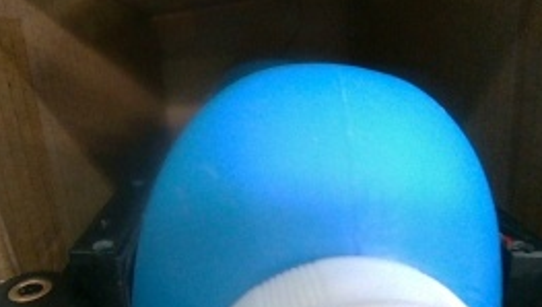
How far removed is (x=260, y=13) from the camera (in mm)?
214

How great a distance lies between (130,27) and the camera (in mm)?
169

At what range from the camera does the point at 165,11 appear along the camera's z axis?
0.202 m

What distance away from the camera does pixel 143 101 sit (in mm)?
177

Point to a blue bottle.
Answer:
(326,182)

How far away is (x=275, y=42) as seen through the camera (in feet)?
0.712

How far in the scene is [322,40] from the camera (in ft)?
0.714

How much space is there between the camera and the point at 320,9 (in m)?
0.214

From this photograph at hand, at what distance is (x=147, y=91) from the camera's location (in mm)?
183
